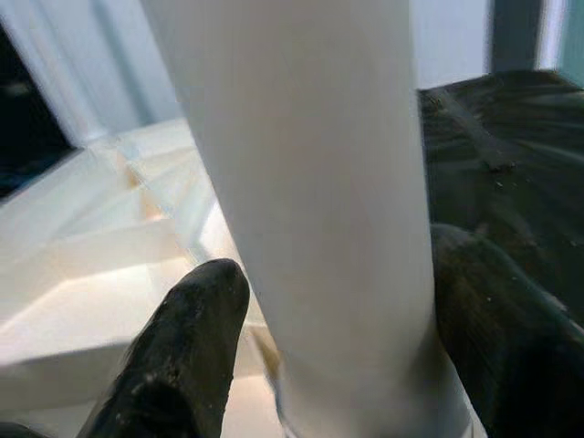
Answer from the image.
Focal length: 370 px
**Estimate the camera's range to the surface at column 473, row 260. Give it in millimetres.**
71 millimetres from the camera.

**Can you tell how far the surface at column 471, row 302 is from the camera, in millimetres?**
Maybe 67 millimetres.

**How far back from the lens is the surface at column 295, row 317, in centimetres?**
Around 7.1 centimetres.

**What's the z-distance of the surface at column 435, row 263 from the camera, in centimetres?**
The depth is 7.5 centimetres.

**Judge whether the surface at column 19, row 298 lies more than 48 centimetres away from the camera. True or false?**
False

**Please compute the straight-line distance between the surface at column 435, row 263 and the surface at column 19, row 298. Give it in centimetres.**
That's roughly 29.1 centimetres.

